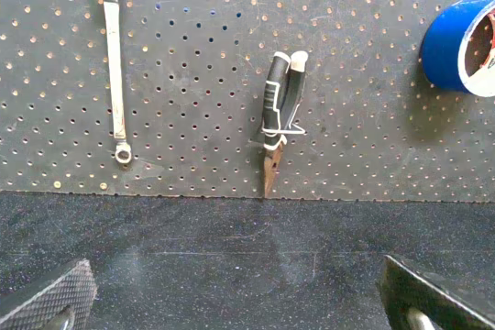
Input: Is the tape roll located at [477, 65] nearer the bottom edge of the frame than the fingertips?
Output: No.
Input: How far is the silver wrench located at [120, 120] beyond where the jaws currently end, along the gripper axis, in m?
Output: The silver wrench located at [120, 120]: 0.226 m.
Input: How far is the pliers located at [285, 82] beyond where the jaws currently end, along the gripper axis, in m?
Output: The pliers located at [285, 82]: 0.256 m.
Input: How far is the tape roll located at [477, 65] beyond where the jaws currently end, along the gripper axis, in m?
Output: The tape roll located at [477, 65]: 0.288 m.
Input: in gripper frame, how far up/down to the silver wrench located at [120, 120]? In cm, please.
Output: Move 2.4 cm down.
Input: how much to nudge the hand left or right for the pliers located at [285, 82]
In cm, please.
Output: Approximately 4.3 cm right.
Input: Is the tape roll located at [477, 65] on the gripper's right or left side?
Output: Right, no doubt.
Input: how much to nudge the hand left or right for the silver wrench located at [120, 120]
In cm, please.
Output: 13.1 cm left, more or less.
